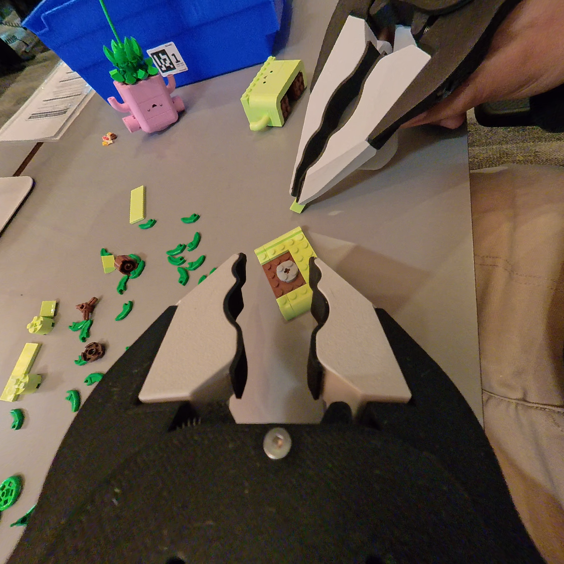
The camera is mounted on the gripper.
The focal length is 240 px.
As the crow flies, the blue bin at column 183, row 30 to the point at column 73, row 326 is 34.4 centimetres.
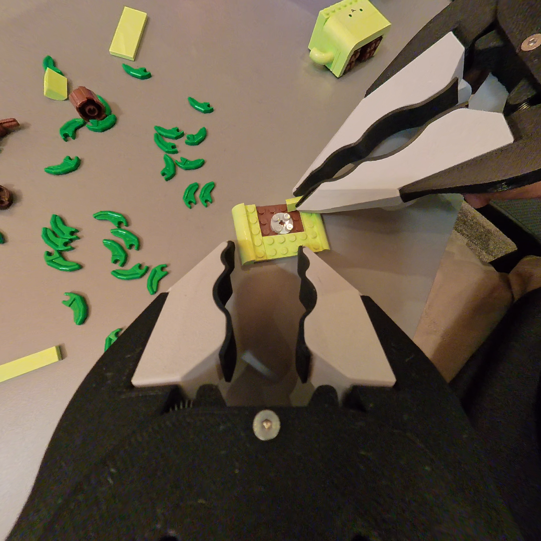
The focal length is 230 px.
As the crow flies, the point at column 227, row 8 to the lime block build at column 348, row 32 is 11.2 centimetres.
